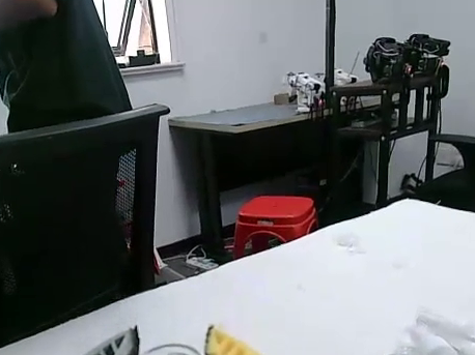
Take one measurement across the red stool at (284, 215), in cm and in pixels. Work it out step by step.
Real span ~ 31.1 cm
Edge pixels: (236, 231), (314, 206)
Span in the image = sqrt((314 - 236)**2 + (231 - 206)**2) = 82 px
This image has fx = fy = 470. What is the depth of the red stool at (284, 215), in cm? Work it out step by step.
Distance from the camera = focal length * real span / span in the image = 470 * 31.1 / 82 = 178.3 cm
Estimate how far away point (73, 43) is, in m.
0.924
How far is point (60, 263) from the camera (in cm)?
60.7
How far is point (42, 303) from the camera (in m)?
0.614
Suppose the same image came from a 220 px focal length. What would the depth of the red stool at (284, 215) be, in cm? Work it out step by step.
Distance from the camera = focal length * real span / span in the image = 220 * 31.1 / 82 = 83.4 cm
